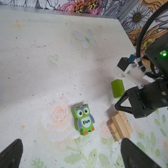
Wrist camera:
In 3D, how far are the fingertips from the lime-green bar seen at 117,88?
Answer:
32.2 cm
